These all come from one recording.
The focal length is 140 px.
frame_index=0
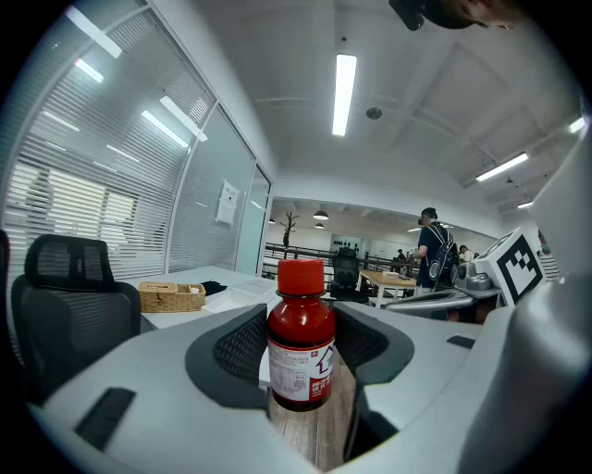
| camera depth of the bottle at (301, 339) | 7.0 centimeters |
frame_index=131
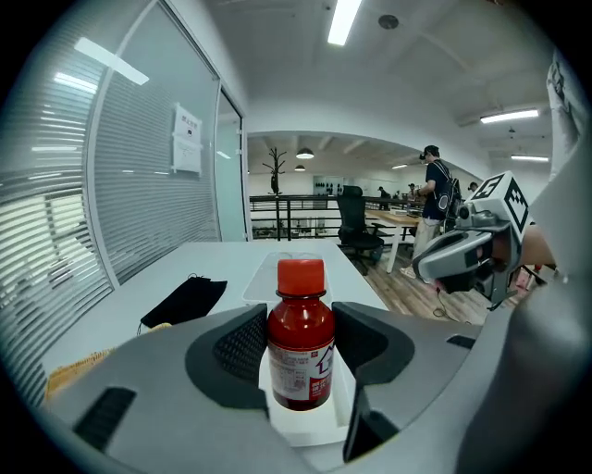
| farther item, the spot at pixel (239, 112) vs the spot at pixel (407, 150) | the spot at pixel (407, 150) |
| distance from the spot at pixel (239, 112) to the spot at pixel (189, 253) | 214.8 centimeters |
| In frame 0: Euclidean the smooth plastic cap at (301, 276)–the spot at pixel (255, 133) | 242.0 centimeters |
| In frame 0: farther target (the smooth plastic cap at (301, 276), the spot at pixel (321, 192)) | the spot at pixel (321, 192) |
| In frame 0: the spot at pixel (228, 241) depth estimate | 166.5 centimeters |
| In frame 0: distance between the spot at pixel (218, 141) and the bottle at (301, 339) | 167.3 centimeters |
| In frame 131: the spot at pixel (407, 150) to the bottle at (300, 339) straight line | 380.4 centimeters |
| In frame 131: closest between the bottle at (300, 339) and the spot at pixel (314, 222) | the bottle at (300, 339) |
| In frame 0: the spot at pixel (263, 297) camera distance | 72.4 centimeters |
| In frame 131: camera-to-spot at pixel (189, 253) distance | 65.0 centimeters |
